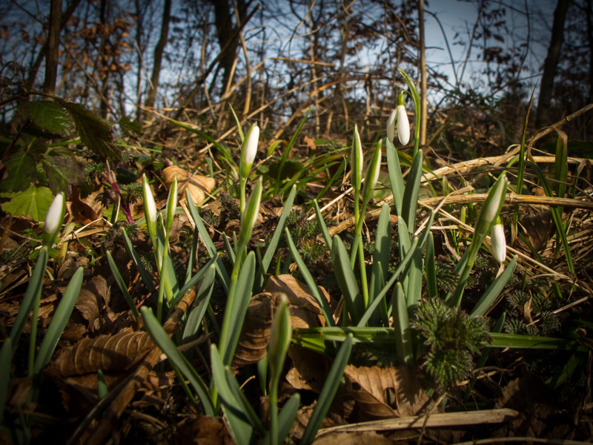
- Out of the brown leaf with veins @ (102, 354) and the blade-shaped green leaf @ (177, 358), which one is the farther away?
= brown leaf with veins
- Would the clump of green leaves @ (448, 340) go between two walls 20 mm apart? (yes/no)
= no
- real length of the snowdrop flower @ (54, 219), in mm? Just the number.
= 25
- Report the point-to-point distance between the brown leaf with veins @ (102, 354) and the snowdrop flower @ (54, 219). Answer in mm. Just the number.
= 76
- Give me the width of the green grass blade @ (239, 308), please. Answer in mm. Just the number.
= 10
